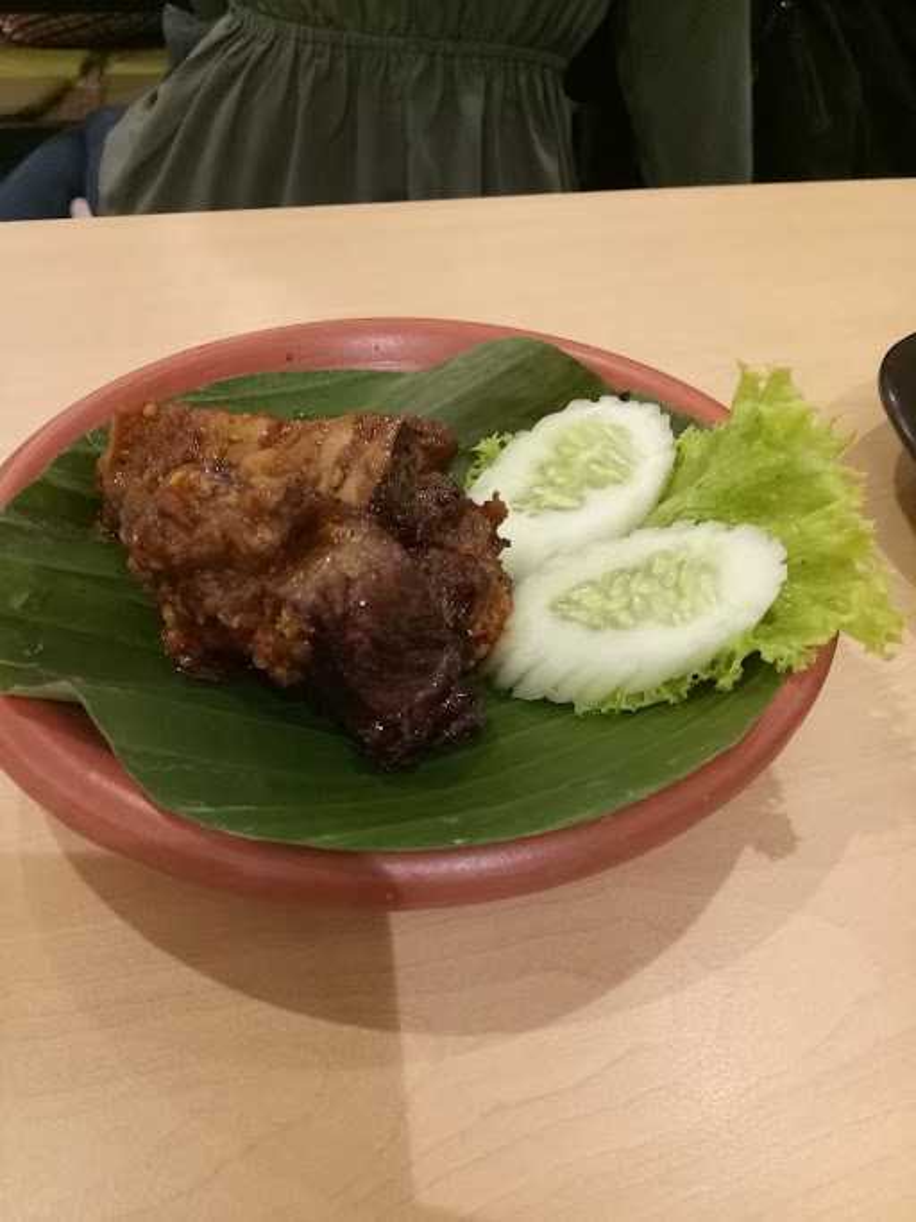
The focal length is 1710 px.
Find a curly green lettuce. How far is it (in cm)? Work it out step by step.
Position in the image: (784, 505)
Opposite edges: (741, 376), (813, 659)
Span in the image = √((813 − 741)² + (659 − 376)²) = 292 px
True span ≈ 7.7 cm
Depth = focal length × true span ÷ span in the image = 1710 × 7.7 ÷ 292 = 45.1 cm
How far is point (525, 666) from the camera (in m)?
0.44
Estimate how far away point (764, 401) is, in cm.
46.4
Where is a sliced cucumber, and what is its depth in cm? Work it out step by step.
Position in the image: (637, 612)
Opposite edges: (491, 673), (784, 551)
Span in the image = √((784 − 491)² + (673 − 551)²) = 317 px
True span ≈ 8.1 cm
Depth = focal length × true span ÷ span in the image = 1710 × 8.1 ÷ 317 = 43.7 cm
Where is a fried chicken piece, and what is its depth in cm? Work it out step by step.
Position in the image: (313, 559)
Opposite edges: (110, 441), (482, 655)
Span in the image = √((482 − 110)² + (655 − 441)²) = 429 px
True span ≈ 10.6 cm
Depth = focal length × true span ÷ span in the image = 1710 × 10.6 ÷ 429 = 42.3 cm
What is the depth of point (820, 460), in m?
0.45
